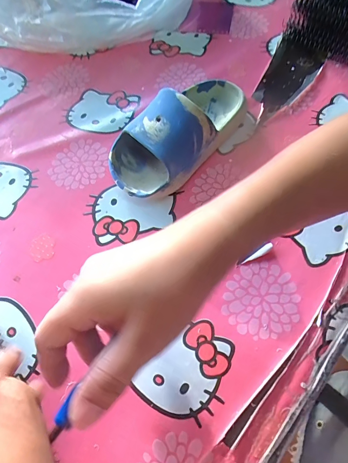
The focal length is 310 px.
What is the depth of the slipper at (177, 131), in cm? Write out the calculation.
Opposite edges: (227, 80), (122, 190)
Actual size across the line of sight ≈ 15.6 cm
Apparent size = √((227 - 122)² + (190 - 80)²) = 152 px
Distance = focal length × actual size / apparent size = 310 × 15.6 / 152 = 31.8 cm
